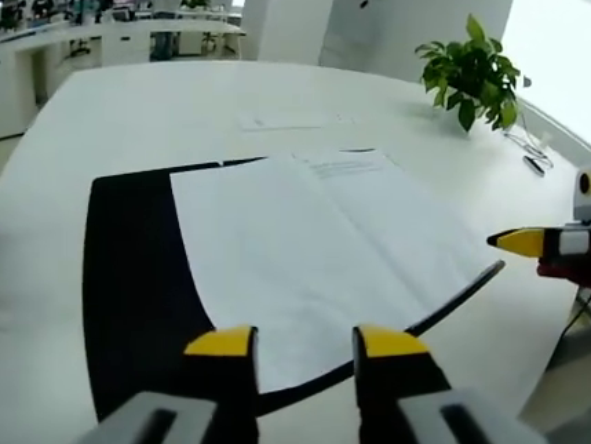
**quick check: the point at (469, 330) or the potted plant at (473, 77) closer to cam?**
The point at (469, 330)

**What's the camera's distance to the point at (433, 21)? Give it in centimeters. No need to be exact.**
~206 centimeters

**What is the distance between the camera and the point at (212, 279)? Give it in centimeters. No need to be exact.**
~25 centimeters

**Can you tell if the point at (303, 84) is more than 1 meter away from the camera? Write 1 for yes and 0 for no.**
0

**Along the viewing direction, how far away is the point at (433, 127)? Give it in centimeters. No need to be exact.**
~77 centimeters

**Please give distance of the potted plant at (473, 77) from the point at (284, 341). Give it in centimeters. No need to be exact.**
~90 centimeters

